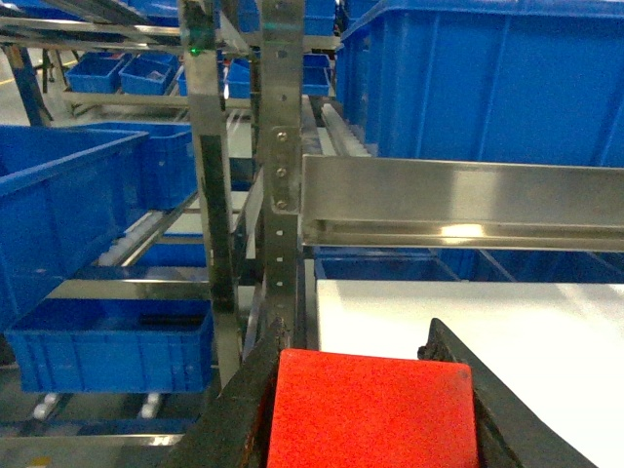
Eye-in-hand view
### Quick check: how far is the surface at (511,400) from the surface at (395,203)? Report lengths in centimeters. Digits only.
37.0

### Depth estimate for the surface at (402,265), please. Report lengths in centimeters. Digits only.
108.0

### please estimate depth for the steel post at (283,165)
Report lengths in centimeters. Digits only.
54.2

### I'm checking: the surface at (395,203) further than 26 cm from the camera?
yes

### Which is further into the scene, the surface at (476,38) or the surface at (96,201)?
surface at (96,201)

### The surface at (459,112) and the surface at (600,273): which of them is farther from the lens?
surface at (600,273)

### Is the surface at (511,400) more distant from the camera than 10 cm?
no

